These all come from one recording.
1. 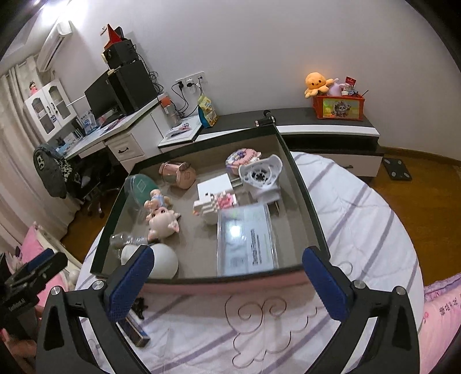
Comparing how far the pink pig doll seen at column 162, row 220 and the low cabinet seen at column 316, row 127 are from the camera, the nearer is the pink pig doll.
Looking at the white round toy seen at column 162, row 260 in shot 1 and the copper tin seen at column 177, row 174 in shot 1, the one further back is the copper tin.
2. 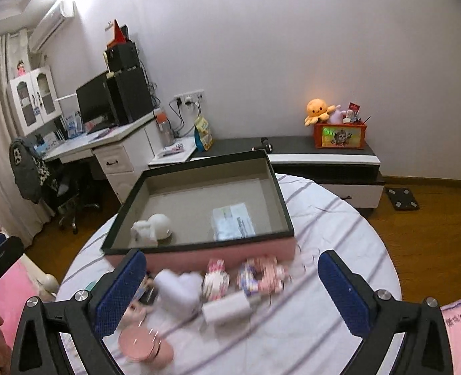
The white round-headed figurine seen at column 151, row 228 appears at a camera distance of 11.6 inches.
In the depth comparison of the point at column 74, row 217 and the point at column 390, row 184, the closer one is the point at column 390, row 184.
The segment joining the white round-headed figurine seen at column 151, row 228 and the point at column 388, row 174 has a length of 68.0 inches.
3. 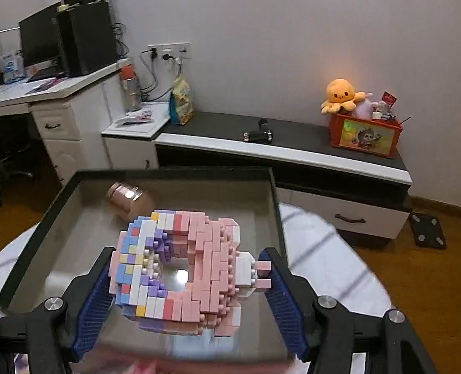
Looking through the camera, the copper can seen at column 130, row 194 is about 12.0 inches away.
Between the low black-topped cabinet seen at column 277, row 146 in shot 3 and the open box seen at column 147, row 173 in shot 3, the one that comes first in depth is the open box.
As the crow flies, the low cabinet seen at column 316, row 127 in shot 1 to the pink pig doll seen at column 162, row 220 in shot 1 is 38.5 inches.
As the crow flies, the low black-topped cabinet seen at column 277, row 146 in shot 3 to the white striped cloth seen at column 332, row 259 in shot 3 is 33.1 inches.
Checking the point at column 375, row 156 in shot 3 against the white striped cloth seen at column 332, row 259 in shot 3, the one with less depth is the white striped cloth seen at column 332, row 259 in shot 3.
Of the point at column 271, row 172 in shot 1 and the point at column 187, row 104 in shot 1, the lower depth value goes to the point at column 271, row 172 in shot 1.
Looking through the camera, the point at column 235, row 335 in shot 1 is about 5.6 inches away.
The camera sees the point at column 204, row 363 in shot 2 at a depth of 6.4 inches.
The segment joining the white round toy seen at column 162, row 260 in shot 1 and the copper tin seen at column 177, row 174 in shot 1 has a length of 5.7 inches.
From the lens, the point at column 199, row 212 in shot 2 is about 14.8 inches away.
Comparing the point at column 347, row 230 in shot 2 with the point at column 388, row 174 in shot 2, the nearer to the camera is the point at column 347, row 230 in shot 2.
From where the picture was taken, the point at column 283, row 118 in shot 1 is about 39.8 inches away.
